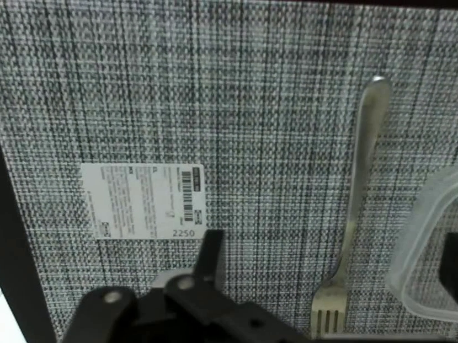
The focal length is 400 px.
Which side edge of the frame is the silver fork at pixel column 357, row 170 closest to: right or left?
(A) right
(B) left
Answer: (A) right
From the camera's spot, on which side of the silver fork at pixel column 357, row 170 should I tell someone to look for the white label at pixel column 144, row 202, right or left?
(A) left
(B) right
Answer: (A) left
Going by the picture, should the white label at pixel column 144, row 202 be shifted right or left to make it more off-centre?
(A) left
(B) right
Answer: (A) left
